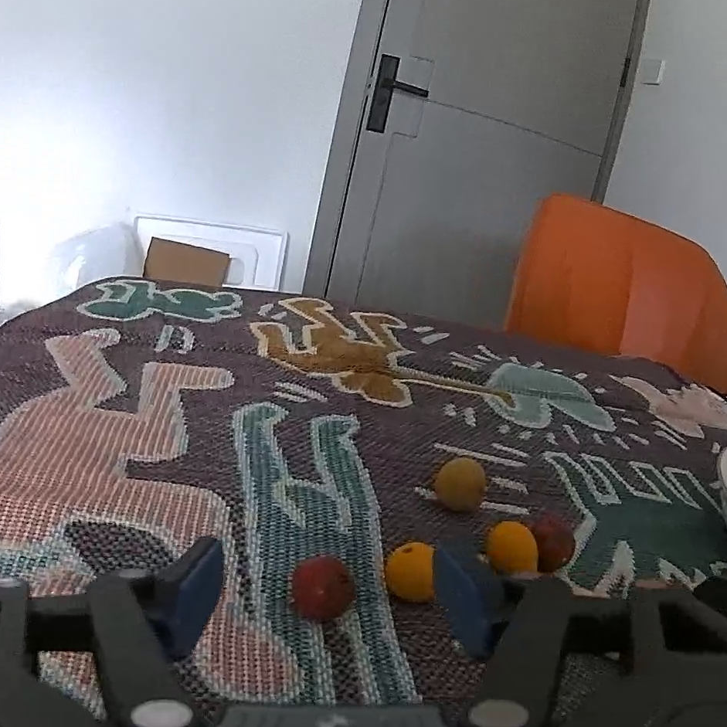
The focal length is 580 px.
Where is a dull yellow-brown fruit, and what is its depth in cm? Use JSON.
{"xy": [460, 484], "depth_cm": 27.4}
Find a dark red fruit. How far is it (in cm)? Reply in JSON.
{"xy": [324, 588], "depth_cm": 20.0}
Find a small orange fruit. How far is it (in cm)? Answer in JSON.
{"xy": [412, 572], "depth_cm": 21.5}
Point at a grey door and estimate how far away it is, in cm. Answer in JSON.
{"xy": [494, 90], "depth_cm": 147.0}
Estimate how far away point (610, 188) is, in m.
1.592
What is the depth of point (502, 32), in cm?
137.8
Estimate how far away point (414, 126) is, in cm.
151.8
